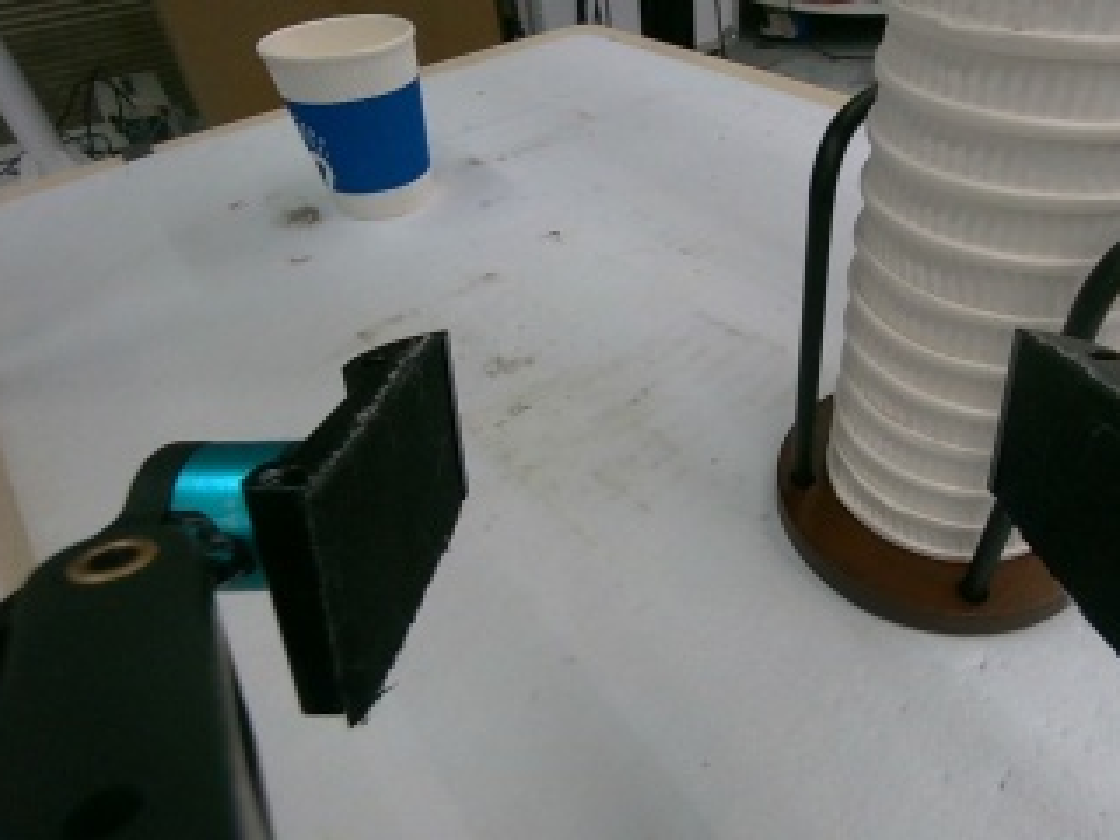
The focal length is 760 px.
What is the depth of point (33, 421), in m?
0.315
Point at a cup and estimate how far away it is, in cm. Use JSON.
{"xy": [341, 61], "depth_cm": 37.2}
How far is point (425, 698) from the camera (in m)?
0.214
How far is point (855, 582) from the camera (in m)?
0.224
